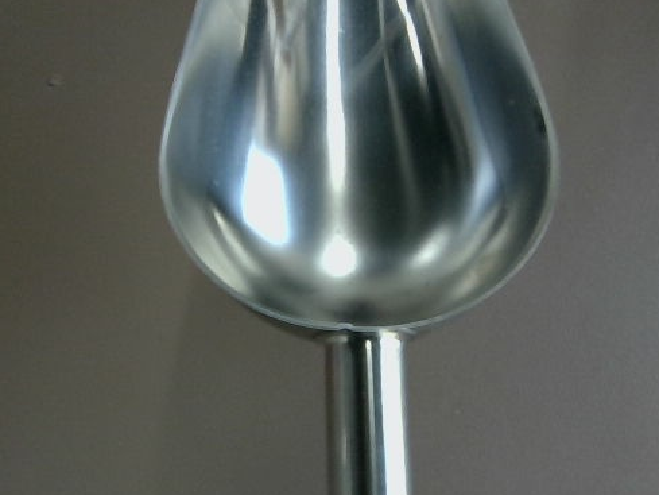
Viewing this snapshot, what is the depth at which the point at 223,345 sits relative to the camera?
0.299 meters

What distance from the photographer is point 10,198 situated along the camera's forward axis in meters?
0.315

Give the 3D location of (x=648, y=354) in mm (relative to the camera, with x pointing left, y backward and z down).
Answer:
(-147, -289, 49)

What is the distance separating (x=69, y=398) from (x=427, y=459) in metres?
0.175

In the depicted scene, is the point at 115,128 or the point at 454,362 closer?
the point at 454,362

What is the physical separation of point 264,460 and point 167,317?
3.27 inches

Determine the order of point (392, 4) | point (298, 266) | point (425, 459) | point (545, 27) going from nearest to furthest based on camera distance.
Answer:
point (298, 266) → point (392, 4) → point (425, 459) → point (545, 27)

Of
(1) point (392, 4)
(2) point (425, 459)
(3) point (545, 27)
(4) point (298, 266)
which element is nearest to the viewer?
(4) point (298, 266)

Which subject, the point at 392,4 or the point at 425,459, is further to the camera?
the point at 425,459

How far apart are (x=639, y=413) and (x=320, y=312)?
0.217 m

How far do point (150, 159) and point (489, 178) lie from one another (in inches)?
8.21

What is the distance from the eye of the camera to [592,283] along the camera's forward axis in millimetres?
295

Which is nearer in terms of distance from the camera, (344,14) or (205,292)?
(344,14)

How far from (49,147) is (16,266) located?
63mm

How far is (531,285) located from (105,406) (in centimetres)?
21.2

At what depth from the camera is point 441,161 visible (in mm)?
150

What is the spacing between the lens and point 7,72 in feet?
1.070

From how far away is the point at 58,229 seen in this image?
0.312 meters

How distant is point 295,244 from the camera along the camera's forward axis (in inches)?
5.60

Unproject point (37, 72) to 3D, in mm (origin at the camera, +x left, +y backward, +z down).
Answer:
(153, -325, -91)

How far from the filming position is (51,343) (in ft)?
0.994

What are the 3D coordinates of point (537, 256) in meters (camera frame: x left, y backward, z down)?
(-0.099, -0.299, 0.005)

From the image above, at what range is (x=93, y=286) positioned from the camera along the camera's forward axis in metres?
0.306
